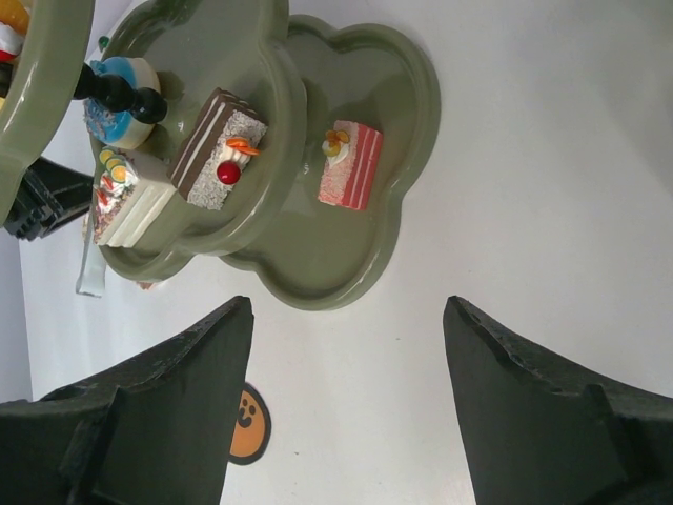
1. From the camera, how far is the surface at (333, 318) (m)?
I'd say 0.393 meters.
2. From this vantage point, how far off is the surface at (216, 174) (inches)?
The surface at (216, 174) sits about 10.3 inches away.
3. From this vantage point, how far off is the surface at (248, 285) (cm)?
The camera is 46.1 centimeters from the surface at (248, 285).
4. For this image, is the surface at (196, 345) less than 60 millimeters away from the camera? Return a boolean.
False
